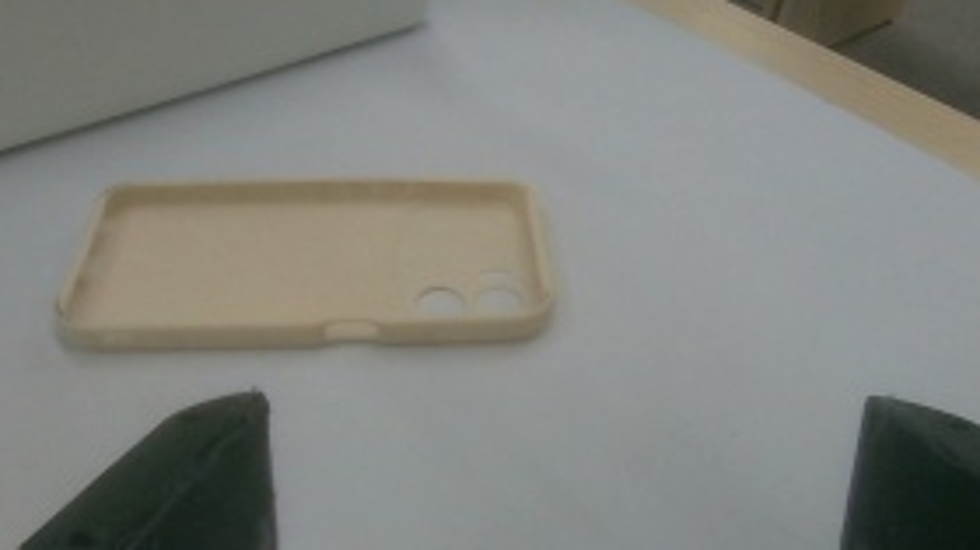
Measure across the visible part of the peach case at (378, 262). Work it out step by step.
Real size ≈ 17.2 cm
Opposite edges: (70, 269), (546, 259)
Size in pixels = sqrt((546 - 70)^2 + (269 - 259)^2) = 476 px
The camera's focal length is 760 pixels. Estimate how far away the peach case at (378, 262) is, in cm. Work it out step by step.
Depth = focal length * real size / size in pixels = 760 * 17.2 / 476 = 27.5 cm
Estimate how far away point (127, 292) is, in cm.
27.0
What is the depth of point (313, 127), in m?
0.34
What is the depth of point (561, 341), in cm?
26.6
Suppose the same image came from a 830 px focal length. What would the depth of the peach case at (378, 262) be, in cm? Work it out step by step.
Depth = focal length * real size / size in pixels = 830 * 17.2 / 476 = 30.0 cm
